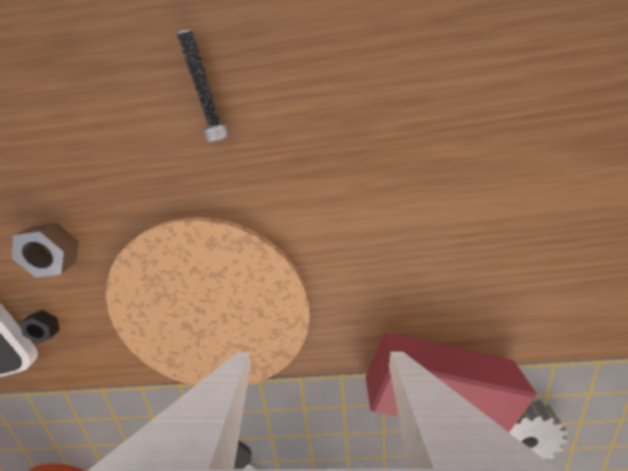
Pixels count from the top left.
1. distance from camera to the coaster at (207, 299) (millimetres)?
155 mm
2. Say how far the coaster at (207, 299) is from the gear at (540, 429). Measure in millimetres.
174 mm
3. Say how far the block at (458, 371) is from the bolt at (202, 86). Measure in millimetres.
151 mm
4. am i right that the point at (334, 366) is further from camera than the bolt at (202, 86)
Return a boolean.
true
